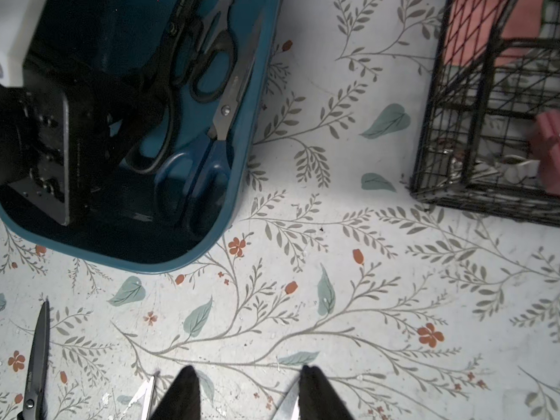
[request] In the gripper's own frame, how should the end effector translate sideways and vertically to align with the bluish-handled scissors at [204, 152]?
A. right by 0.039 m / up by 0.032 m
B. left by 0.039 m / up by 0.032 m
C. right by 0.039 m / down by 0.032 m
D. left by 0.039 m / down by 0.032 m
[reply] B
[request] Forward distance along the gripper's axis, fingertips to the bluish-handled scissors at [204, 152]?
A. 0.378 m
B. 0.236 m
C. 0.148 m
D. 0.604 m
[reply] C
